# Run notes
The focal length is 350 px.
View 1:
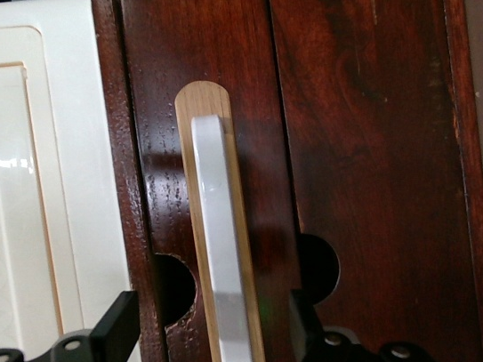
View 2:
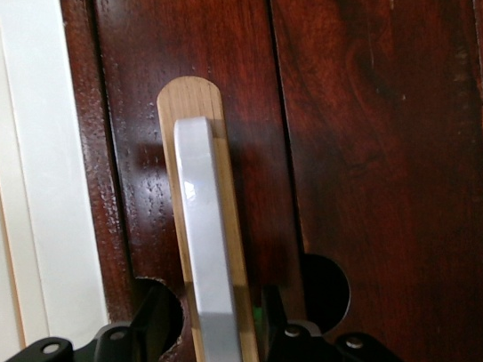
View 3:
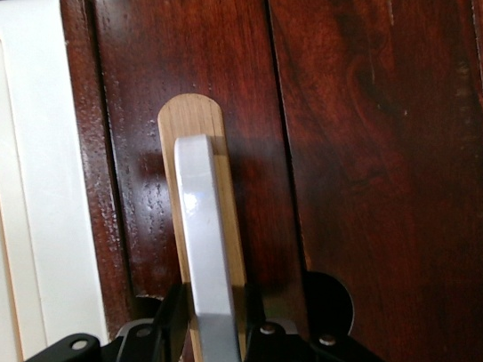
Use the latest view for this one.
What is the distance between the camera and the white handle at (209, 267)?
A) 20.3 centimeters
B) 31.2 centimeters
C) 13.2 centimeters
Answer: C
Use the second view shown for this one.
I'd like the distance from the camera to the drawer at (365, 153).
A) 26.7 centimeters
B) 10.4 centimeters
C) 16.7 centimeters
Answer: C
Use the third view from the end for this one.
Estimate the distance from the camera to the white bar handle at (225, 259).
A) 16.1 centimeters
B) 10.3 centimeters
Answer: A
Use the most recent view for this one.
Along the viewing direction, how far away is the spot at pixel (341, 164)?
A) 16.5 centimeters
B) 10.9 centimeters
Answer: A
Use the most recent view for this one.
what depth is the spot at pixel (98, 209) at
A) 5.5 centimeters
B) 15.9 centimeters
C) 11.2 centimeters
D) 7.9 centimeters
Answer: B
